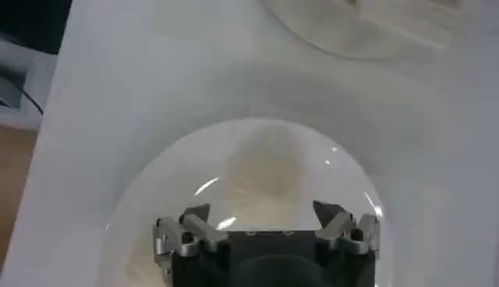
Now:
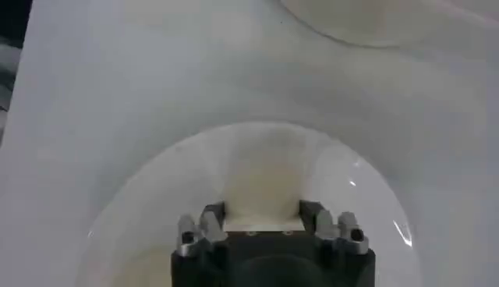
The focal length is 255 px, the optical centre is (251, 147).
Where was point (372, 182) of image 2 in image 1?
[352, 171]
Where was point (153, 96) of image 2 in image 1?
[166, 94]
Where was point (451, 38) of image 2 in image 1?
[420, 52]
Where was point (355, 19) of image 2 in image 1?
[339, 33]
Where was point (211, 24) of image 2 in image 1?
[217, 34]
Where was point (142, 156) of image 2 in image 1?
[155, 146]
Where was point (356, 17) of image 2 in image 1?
[341, 32]
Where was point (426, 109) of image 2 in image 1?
[399, 111]
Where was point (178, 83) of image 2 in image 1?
[187, 84]
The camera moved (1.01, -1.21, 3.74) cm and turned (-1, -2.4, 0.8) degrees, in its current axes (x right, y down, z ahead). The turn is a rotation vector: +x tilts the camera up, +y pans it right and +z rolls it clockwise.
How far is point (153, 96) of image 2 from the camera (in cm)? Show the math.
Match in image 1: (166, 94)
Lens distortion: small
With the camera's turn undone = (166, 94) rotated by (1, 2.4, -0.8) degrees = (177, 91)
Parallax in x = 177 - 153 = 24 px
Pixels from centre = 177 - 251 = -74 px
Depth = (focal length × move right - pixels from centre × move ahead) / parallax = (255 × 1.01 - (-74) × 3.74) / 24 = (257.55 - (-276.76)) / 24 = 534.31 / 24 = 22.3 cm
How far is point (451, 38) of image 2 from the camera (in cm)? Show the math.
Match in image 1: (420, 52)
Lens distortion: small
With the camera's turn undone = (420, 52) rotated by (1, 2.4, -0.8) degrees = (436, 41)
Parallax in x = 436 - 451 = -15 px
Pixels from centre = 436 - 251 = 185 px
Depth = (focal length × move right - pixels from centre × move ahead) / parallax = (255 × 1.01 - 185 × 3.74) / (-15) = (257.55 - 691.9) / (-15) = -434.35 / (-15) = 29.0 cm
